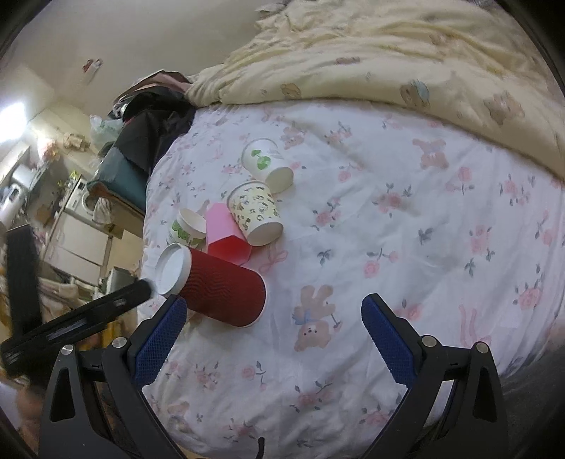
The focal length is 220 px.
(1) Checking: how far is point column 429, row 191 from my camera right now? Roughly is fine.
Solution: 21 centimeters
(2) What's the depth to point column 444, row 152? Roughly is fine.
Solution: 21 centimeters
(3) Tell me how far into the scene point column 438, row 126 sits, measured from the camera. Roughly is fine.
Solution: 22 centimeters
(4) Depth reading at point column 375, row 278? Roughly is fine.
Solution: 21 centimeters
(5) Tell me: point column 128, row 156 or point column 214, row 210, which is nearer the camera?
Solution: point column 214, row 210
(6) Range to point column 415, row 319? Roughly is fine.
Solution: 17 centimeters
